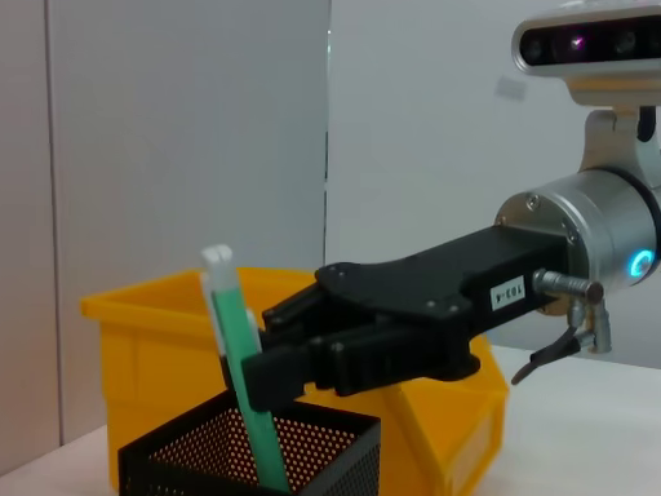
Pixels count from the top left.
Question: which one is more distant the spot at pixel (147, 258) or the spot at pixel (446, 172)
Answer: the spot at pixel (446, 172)

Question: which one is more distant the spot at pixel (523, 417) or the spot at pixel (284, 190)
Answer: the spot at pixel (284, 190)

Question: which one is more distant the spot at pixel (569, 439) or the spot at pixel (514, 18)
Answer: the spot at pixel (514, 18)

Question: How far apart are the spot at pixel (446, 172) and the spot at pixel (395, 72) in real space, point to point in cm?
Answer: 12.0 centimetres

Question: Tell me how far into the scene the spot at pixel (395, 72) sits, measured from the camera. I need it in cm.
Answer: 84.4 centimetres

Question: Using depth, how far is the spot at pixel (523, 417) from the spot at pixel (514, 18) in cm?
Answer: 41.6 centimetres

